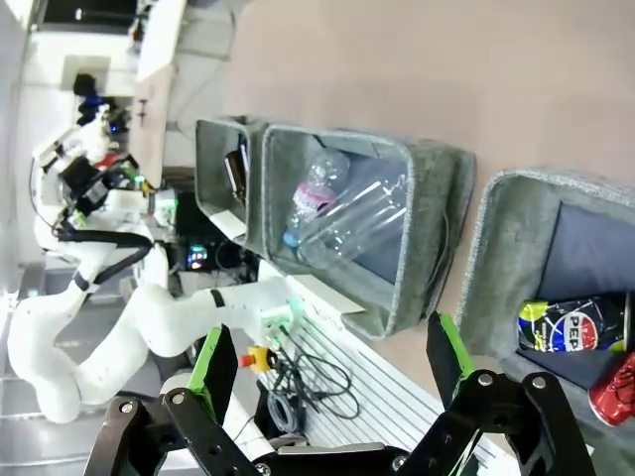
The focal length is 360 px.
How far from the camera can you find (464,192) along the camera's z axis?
37.8 centimetres

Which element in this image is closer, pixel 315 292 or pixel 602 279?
pixel 602 279

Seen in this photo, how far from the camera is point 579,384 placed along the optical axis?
0.907 ft

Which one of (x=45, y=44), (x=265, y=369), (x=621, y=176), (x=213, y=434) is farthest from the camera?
(x=45, y=44)

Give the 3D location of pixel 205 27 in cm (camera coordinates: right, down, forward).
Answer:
(-58.6, -114.0, 158.5)

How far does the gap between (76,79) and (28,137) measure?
1161 millimetres

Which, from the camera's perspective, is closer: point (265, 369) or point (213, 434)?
point (213, 434)

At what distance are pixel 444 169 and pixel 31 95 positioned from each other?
6042 millimetres

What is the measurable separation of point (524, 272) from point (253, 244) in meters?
0.480

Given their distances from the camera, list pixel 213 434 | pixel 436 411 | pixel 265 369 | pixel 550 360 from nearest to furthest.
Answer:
pixel 213 434 → pixel 550 360 → pixel 436 411 → pixel 265 369

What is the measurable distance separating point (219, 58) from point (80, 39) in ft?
14.308

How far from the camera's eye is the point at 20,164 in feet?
13.457

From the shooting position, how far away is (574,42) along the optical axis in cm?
25.3

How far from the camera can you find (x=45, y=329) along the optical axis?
1.965 ft

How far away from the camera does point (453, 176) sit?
0.368 metres

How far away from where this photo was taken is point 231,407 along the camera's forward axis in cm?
109.6

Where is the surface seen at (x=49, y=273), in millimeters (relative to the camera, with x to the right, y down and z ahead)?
(-4441, 460, 4788)

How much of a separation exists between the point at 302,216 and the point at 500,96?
365 mm

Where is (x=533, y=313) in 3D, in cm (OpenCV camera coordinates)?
(19.3, 6.1, 28.0)

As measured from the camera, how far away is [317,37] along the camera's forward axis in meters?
0.583

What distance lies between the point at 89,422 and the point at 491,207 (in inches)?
152.15

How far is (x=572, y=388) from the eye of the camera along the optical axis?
10.97 inches

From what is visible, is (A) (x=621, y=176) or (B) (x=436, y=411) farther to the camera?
(B) (x=436, y=411)
